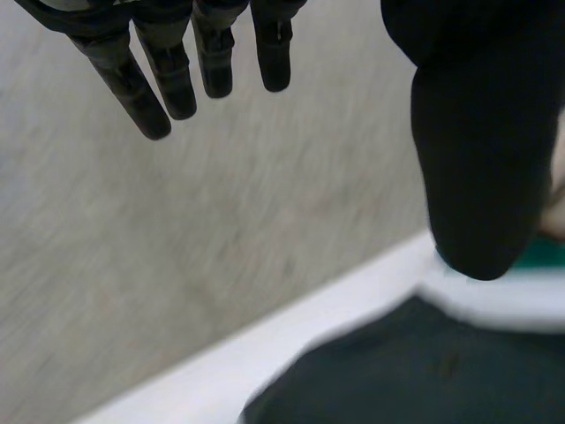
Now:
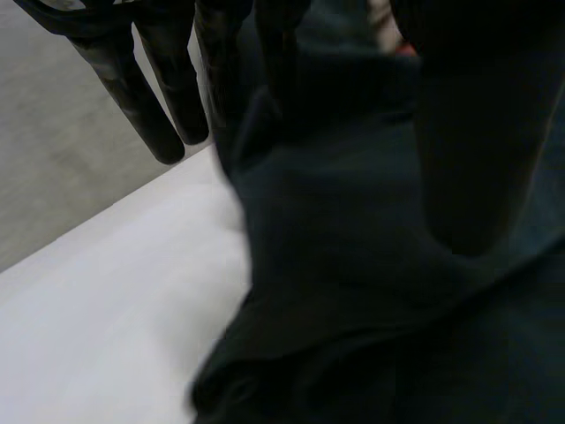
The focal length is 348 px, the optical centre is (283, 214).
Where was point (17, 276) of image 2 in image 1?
[147, 378]
